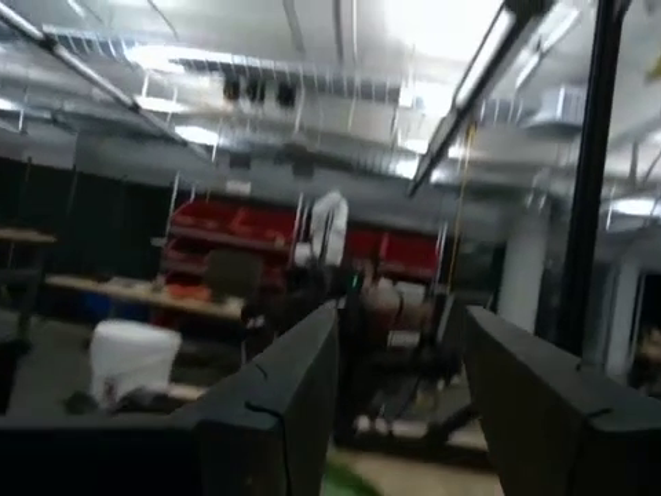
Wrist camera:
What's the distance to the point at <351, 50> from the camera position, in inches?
136.9 inches.

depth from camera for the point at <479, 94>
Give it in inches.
101.6 inches.

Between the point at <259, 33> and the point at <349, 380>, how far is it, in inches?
138.6 inches.

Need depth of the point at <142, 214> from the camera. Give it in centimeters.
423.3 centimeters.

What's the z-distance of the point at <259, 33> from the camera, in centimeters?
362.4 centimeters.

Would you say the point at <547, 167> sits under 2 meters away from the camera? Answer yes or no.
No.

